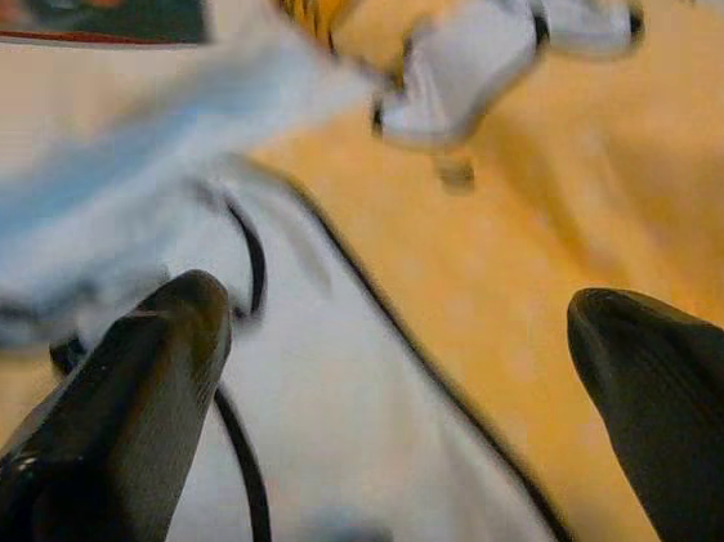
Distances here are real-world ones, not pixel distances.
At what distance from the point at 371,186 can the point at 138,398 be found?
18.4 cm

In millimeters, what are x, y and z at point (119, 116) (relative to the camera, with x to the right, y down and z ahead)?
(-144, -92, 307)

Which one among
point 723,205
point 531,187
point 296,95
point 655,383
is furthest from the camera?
point 296,95

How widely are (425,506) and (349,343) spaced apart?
5.7 centimetres

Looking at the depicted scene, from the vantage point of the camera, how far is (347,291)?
19.8cm

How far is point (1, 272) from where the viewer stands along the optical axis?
211 mm

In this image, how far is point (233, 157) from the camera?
249mm

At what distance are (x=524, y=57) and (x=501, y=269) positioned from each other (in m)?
0.106

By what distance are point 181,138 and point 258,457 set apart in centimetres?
17.6

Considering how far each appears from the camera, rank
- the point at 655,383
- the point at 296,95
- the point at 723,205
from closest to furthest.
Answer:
1. the point at 655,383
2. the point at 723,205
3. the point at 296,95

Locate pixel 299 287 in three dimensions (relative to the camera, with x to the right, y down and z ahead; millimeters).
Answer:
(-23, 6, 197)

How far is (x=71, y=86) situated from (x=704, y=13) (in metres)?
0.354

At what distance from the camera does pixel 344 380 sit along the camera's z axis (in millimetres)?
176

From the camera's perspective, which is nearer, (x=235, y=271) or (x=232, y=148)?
(x=235, y=271)

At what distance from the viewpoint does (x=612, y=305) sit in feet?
0.295

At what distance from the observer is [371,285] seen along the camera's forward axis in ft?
0.658

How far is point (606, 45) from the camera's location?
228 millimetres

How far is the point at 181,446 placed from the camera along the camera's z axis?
0.259 ft

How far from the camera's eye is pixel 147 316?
78mm

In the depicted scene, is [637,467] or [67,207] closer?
[637,467]

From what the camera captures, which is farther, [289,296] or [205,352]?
[289,296]

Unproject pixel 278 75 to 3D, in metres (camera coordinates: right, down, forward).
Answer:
(-0.055, -0.130, 0.343)

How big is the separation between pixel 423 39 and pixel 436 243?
0.426 feet
